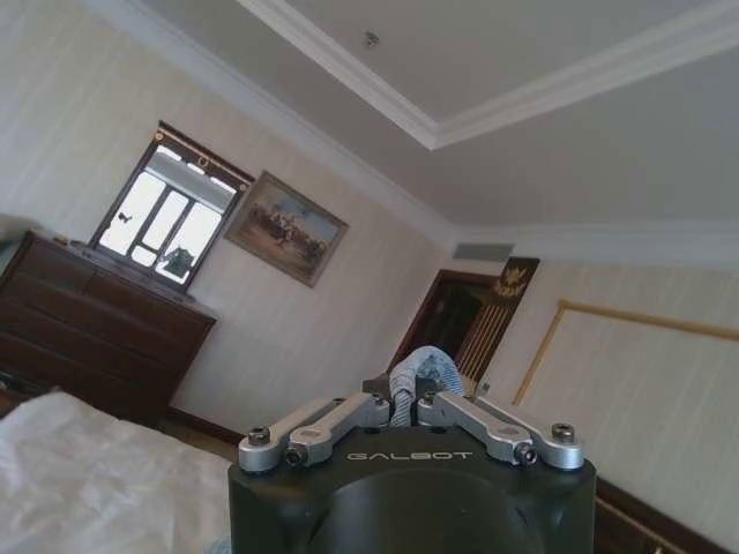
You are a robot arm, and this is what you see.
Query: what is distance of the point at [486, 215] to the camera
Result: 3548 mm
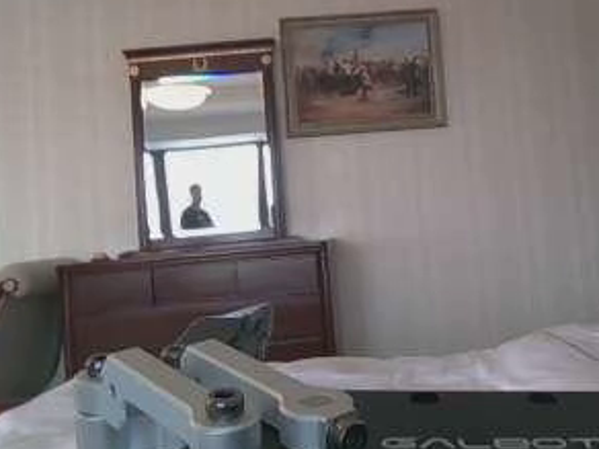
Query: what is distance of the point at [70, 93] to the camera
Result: 4185 mm
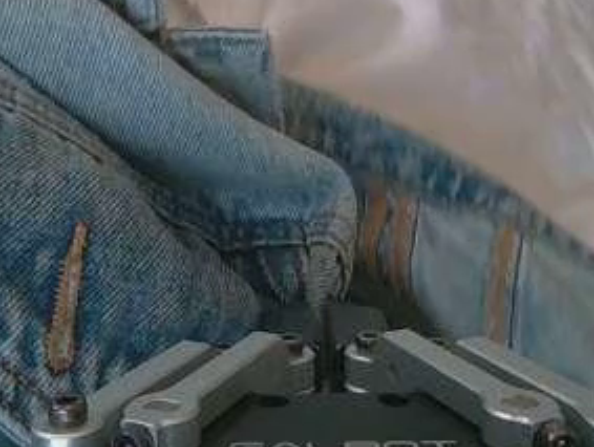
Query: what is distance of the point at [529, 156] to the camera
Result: 563 mm
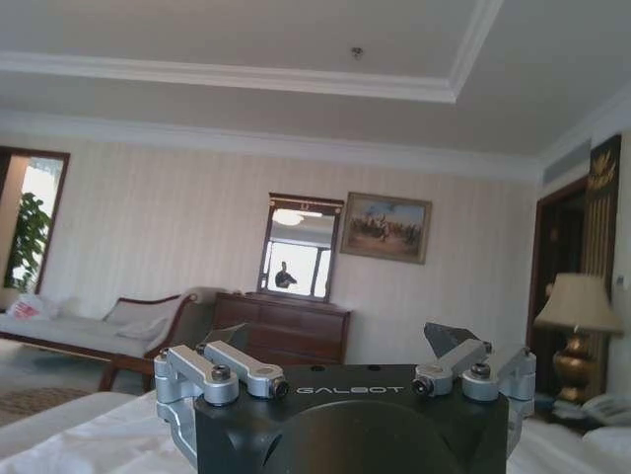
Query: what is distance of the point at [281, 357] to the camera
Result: 3217 mm
